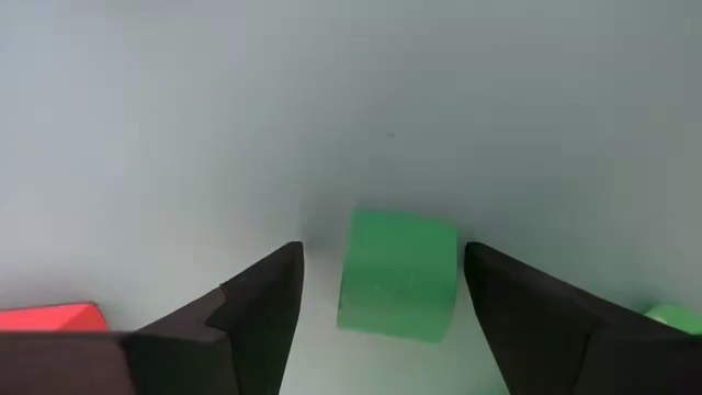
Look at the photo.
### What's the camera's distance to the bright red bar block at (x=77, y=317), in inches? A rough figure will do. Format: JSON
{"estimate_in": 5}

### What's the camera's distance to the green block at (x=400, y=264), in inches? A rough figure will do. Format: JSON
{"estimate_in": 4}

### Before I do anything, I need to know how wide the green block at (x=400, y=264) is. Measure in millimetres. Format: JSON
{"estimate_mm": 29}

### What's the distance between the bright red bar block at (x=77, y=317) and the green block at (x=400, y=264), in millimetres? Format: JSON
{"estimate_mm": 113}

